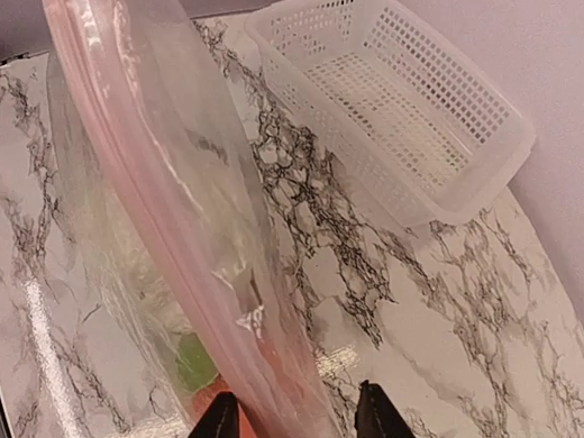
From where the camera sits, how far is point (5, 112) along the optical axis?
0.417m

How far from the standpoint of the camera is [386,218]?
0.459 meters

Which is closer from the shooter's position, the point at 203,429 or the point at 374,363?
the point at 203,429

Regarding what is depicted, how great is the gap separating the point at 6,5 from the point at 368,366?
2.376ft

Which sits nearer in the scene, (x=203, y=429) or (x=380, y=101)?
(x=203, y=429)

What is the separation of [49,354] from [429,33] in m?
0.628

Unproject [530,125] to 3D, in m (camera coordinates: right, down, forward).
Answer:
(0.329, -0.127, 0.453)

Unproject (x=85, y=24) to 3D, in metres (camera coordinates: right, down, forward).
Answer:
(-0.040, -0.037, 0.061)

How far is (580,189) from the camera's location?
0.433 meters

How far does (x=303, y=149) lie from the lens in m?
0.479

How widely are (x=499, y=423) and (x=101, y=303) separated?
18.09 inches

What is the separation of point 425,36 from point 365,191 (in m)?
0.263

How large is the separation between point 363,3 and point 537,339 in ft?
1.791

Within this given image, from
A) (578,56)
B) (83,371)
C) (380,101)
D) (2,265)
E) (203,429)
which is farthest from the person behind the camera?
(380,101)

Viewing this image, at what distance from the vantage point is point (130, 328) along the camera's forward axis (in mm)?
344

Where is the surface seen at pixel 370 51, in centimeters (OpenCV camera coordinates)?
(12.8, -27.3, 58.3)

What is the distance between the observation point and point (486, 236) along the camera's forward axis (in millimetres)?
481

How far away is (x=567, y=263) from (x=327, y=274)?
38.2 cm

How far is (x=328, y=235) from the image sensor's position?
1.420 feet

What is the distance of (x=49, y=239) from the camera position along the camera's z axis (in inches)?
14.24

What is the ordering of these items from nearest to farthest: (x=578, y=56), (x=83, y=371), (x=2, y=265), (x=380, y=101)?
(x=83, y=371)
(x=2, y=265)
(x=578, y=56)
(x=380, y=101)

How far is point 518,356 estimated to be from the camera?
0.410 m

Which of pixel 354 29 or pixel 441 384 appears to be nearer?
pixel 441 384
